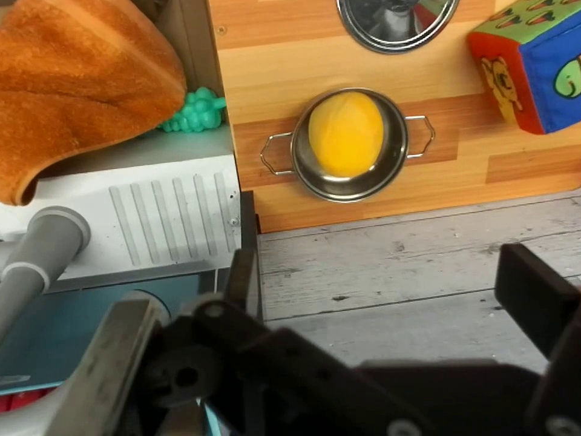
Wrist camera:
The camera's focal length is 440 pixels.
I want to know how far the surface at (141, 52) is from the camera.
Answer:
Roughly 37.0 cm.
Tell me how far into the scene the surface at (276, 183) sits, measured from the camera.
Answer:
Roughly 40.7 cm.
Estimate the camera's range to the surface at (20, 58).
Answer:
Roughly 33.4 cm.
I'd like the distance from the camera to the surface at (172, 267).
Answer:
Roughly 42.1 cm.
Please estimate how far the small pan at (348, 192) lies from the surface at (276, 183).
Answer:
Roughly 6.8 cm.
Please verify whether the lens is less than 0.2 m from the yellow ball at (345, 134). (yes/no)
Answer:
No.
